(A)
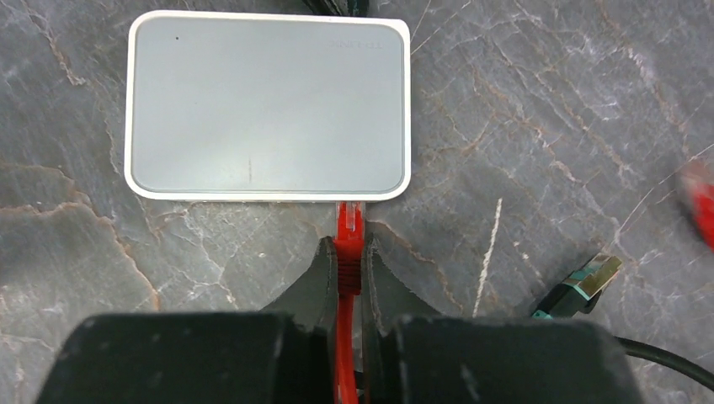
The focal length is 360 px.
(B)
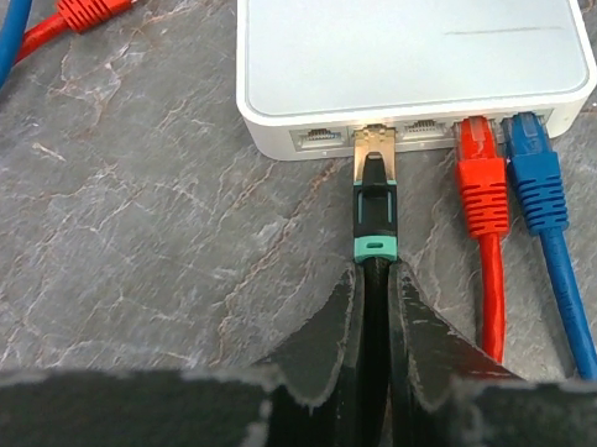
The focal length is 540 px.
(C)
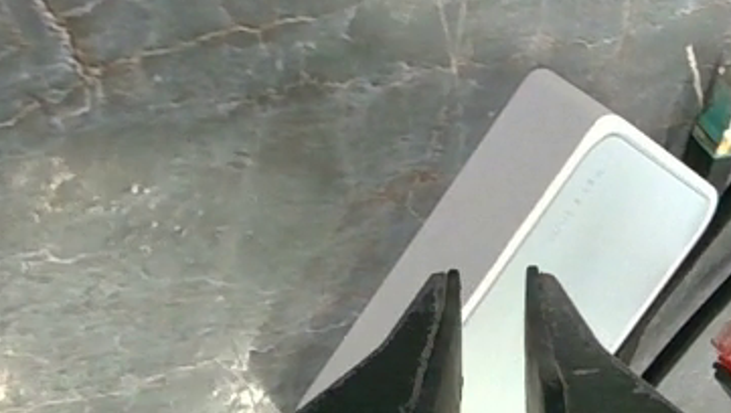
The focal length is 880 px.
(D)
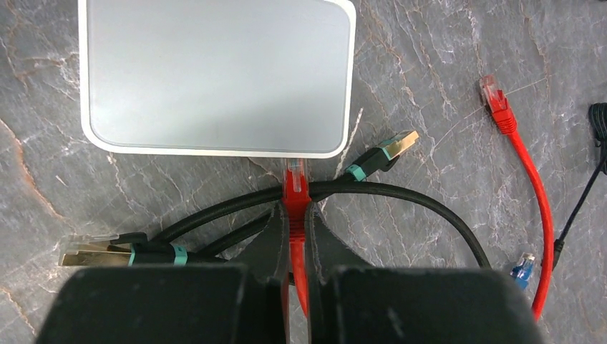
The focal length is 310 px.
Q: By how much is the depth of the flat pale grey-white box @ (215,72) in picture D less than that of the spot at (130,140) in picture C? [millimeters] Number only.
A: 25
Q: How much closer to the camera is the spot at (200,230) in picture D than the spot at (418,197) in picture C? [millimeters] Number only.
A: 41
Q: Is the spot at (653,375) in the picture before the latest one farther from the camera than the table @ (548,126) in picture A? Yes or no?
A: Yes
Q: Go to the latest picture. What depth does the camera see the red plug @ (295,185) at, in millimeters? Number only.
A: 139
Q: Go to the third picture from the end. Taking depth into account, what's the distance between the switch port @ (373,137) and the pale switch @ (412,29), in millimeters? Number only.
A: 35
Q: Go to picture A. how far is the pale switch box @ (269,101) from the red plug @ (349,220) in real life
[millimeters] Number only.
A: 55
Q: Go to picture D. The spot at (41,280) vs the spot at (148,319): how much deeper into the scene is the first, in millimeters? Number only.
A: 96
